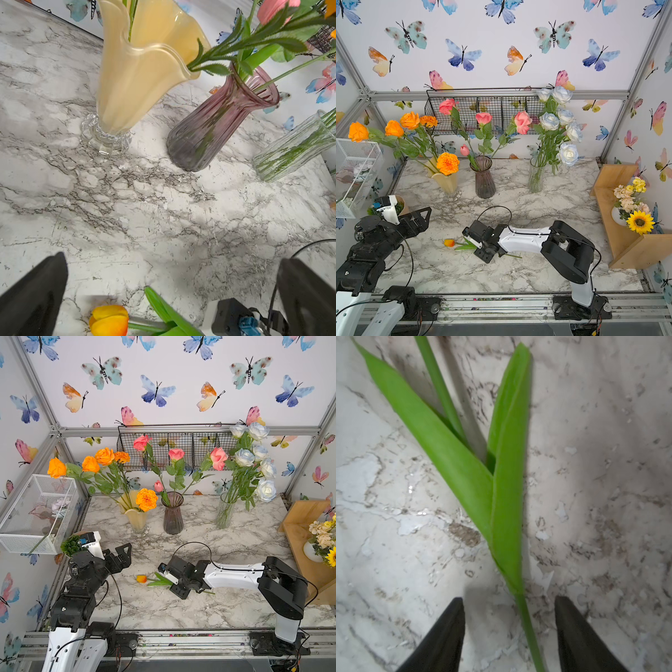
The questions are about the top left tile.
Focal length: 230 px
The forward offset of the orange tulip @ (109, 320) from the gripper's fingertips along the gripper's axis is 7.0 cm.
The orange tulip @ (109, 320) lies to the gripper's left.
